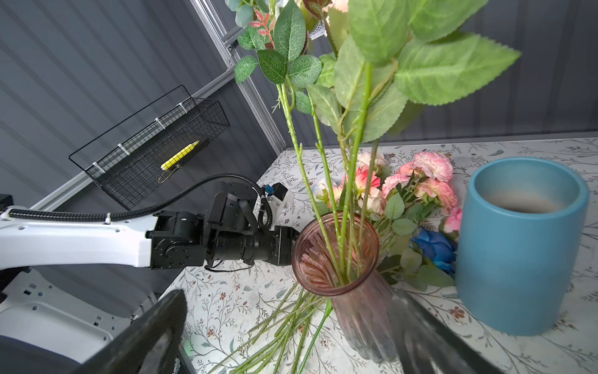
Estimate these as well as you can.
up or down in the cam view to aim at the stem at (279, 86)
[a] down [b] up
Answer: [b]
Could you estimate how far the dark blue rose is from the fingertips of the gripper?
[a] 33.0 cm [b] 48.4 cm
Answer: [a]
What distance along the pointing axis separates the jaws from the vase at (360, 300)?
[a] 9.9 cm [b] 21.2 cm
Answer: [a]
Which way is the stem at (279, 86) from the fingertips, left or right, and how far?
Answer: Left 1.4 cm.
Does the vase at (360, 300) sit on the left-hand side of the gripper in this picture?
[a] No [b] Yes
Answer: [a]
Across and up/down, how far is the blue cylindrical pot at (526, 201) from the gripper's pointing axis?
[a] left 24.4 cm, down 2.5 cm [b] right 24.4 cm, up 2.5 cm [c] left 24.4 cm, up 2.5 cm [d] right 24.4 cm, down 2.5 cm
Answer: [d]
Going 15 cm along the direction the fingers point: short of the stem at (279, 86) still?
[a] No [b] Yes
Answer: [b]
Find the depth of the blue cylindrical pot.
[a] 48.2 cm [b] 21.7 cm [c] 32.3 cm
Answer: [b]
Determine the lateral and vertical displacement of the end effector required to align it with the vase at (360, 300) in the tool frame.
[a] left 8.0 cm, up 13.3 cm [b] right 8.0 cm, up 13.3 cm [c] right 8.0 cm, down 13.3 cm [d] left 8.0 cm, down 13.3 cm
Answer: [c]
